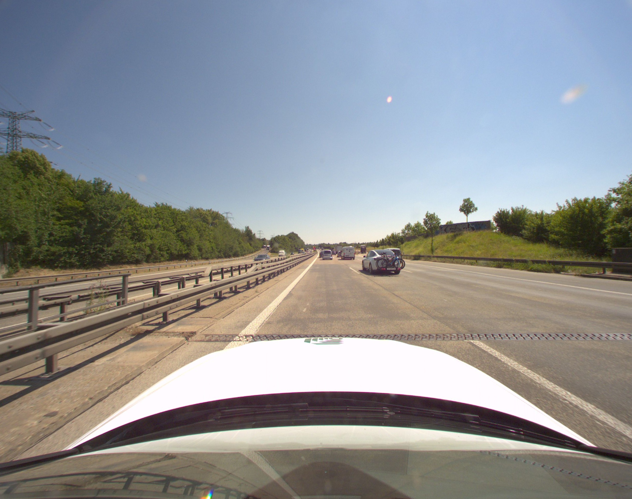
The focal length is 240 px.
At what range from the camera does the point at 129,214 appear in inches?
1387

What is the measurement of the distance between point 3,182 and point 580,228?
48096 mm

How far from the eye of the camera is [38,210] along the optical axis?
23396mm

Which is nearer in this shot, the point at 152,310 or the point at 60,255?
the point at 152,310

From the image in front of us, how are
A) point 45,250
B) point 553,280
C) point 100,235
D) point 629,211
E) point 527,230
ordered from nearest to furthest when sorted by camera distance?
point 553,280, point 629,211, point 45,250, point 100,235, point 527,230

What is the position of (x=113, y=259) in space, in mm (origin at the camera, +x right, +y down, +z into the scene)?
(-27865, 1479, 31793)

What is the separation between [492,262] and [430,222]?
717 inches

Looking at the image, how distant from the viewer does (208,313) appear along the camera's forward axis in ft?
18.3

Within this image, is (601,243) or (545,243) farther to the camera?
(545,243)

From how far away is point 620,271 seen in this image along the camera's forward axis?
41.2ft

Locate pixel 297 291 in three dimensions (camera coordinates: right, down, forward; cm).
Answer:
(-88, 163, 901)

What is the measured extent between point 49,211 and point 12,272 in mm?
6962

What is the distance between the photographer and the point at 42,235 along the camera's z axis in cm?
2369

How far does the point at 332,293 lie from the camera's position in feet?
27.3

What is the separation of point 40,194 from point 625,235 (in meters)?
49.4

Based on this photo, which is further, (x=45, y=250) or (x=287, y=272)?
(x=45, y=250)

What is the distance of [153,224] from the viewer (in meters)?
38.6

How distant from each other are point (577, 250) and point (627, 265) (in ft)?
51.5

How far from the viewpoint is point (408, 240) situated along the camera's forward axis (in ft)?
242

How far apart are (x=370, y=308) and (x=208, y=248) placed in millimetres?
69078

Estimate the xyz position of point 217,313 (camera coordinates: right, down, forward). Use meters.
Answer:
(-2.46, 1.53, 5.62)

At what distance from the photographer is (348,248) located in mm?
40089

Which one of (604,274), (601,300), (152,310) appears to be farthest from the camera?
(604,274)
